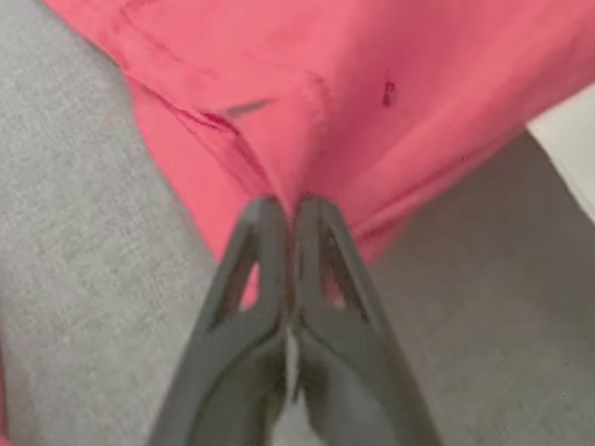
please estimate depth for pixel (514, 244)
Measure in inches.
7.2 in
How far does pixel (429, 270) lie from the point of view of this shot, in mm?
187 mm
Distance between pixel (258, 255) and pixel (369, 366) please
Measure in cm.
2.3 cm
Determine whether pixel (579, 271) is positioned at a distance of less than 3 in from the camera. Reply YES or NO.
NO
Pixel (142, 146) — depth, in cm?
24.0 cm
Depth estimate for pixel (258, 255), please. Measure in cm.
9.3 cm
